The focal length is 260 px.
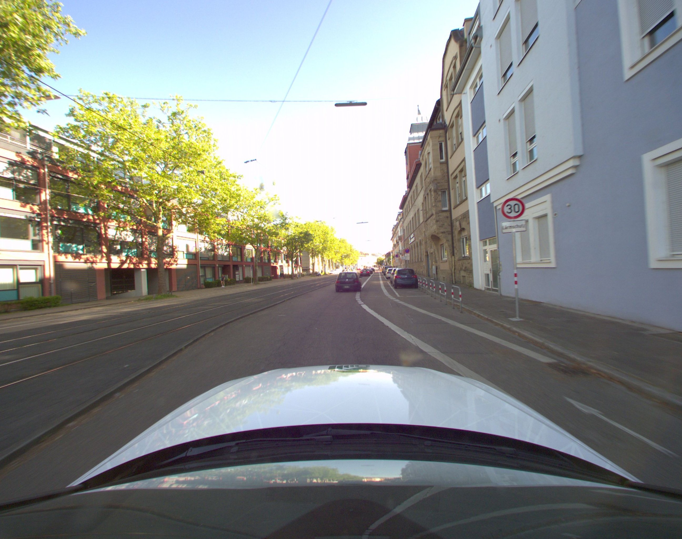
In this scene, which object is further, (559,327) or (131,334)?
(131,334)

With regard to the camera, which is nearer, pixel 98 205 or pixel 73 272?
pixel 73 272

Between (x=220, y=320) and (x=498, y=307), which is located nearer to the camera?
(x=220, y=320)

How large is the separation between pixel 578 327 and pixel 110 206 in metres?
31.7

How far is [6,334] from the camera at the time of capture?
7.83 metres

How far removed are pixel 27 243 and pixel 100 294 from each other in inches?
224

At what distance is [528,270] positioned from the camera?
9235mm

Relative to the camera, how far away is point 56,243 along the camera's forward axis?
18.9m

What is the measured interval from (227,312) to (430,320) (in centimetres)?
696

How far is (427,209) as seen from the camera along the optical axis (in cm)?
2169

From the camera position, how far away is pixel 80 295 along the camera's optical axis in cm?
1987

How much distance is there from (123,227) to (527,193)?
25.4 m

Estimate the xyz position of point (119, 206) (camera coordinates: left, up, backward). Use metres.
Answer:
(17.43, 4.65, -19.60)

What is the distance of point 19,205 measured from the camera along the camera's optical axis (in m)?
16.7

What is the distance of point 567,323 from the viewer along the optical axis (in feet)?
19.1

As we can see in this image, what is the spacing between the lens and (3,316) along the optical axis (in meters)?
13.9

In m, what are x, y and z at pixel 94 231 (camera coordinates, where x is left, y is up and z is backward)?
(21.30, 3.08, -21.66)

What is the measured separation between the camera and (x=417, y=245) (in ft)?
120

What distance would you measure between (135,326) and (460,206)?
1762cm

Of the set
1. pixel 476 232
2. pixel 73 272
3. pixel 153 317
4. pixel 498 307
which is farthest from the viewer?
pixel 73 272

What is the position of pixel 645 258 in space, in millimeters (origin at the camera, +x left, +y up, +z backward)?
(-6121, 188, -5211)

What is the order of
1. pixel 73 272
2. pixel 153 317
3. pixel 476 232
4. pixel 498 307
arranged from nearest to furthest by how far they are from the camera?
pixel 498 307 → pixel 153 317 → pixel 476 232 → pixel 73 272

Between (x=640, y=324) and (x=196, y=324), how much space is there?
10.5 metres
